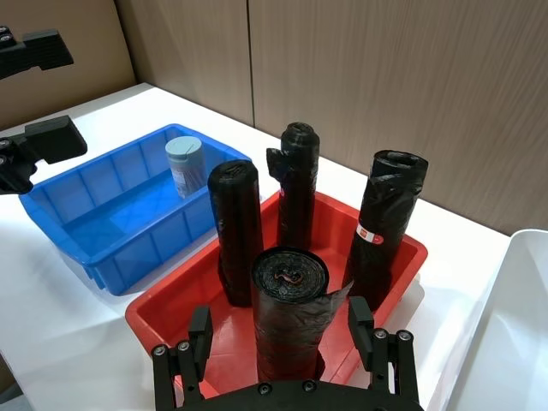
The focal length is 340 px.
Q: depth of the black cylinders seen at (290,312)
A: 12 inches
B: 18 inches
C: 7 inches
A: C
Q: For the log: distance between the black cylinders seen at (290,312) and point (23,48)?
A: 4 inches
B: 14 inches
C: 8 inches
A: C
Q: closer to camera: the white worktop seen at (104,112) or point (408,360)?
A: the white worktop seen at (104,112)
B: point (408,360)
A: B
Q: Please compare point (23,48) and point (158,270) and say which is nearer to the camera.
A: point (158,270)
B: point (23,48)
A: B
